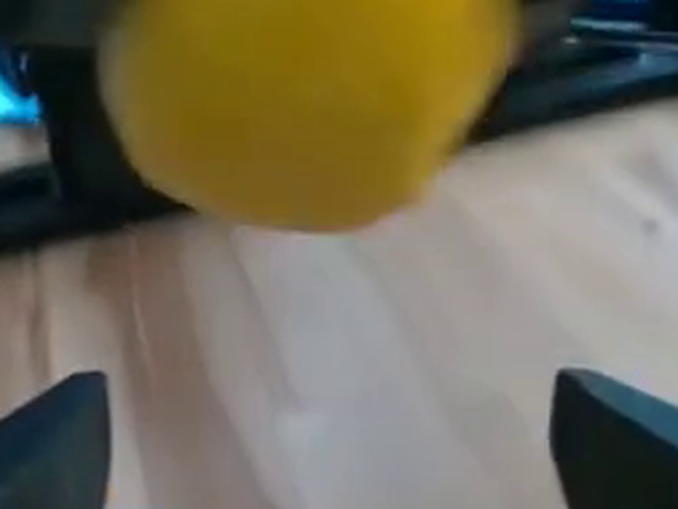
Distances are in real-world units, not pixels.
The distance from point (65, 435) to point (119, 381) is 30.2 centimetres.
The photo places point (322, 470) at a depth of 32.5 centimetres.
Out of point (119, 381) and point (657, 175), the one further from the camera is point (657, 175).
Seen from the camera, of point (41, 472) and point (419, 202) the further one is point (419, 202).
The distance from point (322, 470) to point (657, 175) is 26.3 centimetres.
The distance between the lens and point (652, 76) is 54.6 centimetres.
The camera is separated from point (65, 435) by 8.2 centimetres.
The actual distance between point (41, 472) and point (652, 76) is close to 53.3 centimetres.
